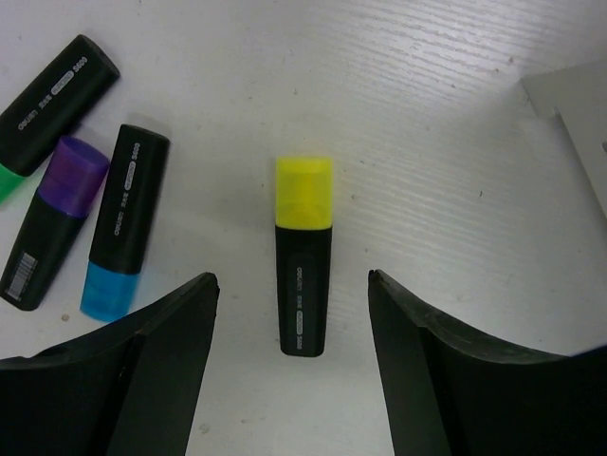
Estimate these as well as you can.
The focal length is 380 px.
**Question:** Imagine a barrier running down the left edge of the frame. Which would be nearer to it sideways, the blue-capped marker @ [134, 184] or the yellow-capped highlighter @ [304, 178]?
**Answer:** the blue-capped marker

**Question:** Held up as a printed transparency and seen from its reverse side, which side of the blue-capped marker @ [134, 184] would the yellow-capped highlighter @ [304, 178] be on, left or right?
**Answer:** left

